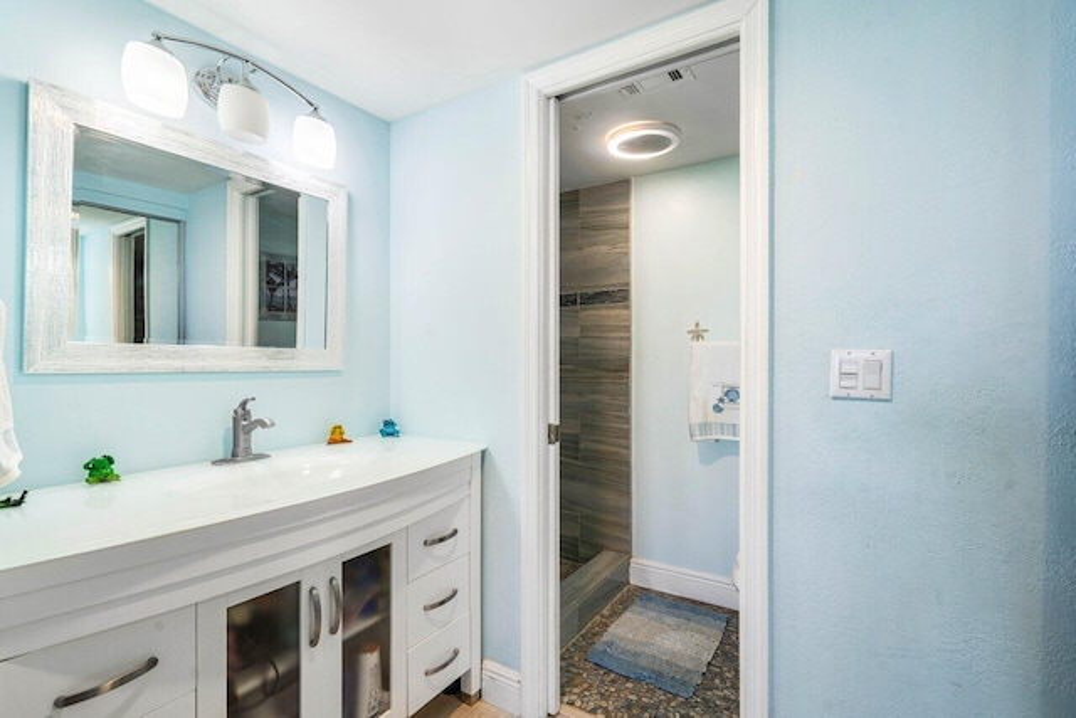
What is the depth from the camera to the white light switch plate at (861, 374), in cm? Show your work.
Edges: (830, 374), (892, 374)
Physical size parallel to the image plane: about 14.6 cm
Size in the image = 892 - 830 = 62 px
Focal length: about 480 px
Depth = focal length * physical size / size in the image = 480 * 14.6 / 62 = 113.0 cm
